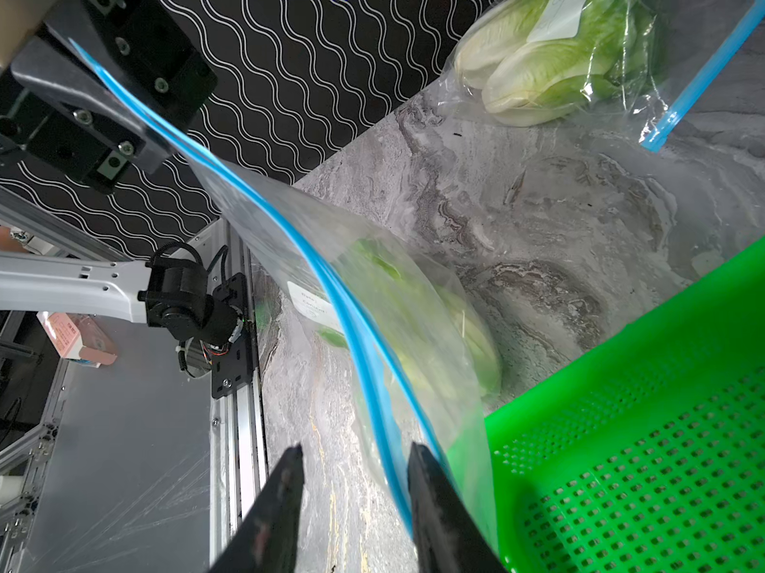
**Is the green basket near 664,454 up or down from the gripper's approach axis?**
Down.

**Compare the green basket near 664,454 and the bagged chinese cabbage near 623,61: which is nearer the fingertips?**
The green basket.

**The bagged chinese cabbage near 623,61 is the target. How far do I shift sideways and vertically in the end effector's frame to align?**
Right: 9.7 inches, then up: 5.0 inches.

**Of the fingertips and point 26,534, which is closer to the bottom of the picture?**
Point 26,534.

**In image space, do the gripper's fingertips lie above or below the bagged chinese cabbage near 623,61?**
Below.

